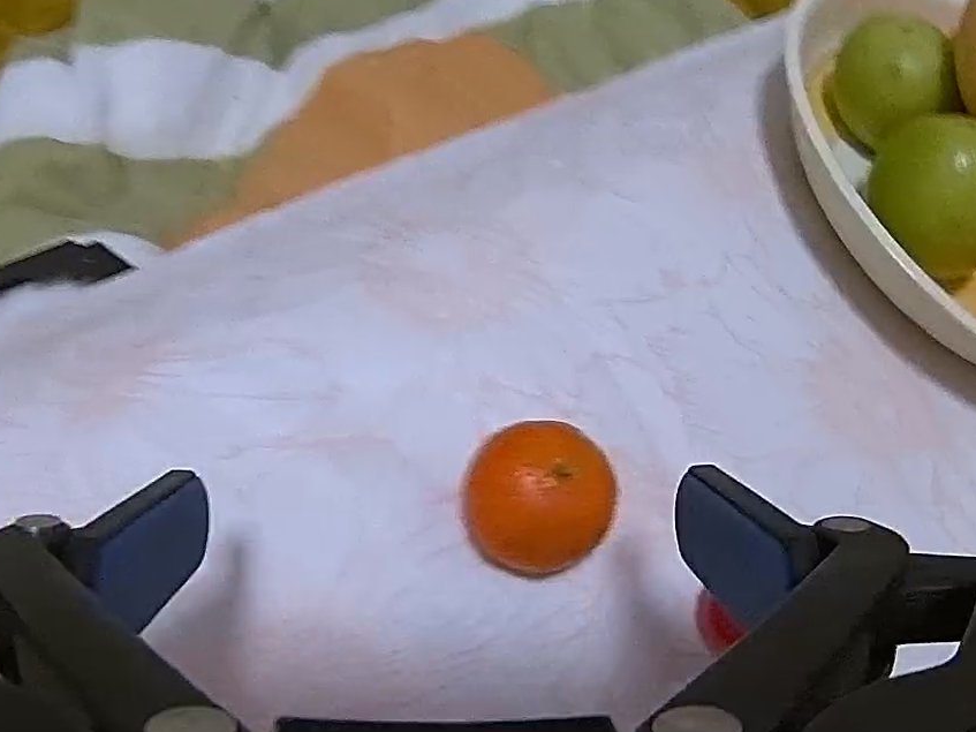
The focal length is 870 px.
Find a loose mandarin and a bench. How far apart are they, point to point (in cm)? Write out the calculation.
Loose mandarin: at (541, 496), depth ~ 18.7 cm
Bench: at (331, 315), depth ~ 23.3 cm
Gap in the image plane ~ 6.5 cm
Depth gap = 23.3 - 18.7 = 4.6 cm
Total distance = sqrt(gap in the image plane**2 + depth gap**2) = sqrt(6.5**2 + 4.6**2) = 8.0 cm
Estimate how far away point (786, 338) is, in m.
0.251
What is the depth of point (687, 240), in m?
0.265
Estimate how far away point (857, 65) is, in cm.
27.7
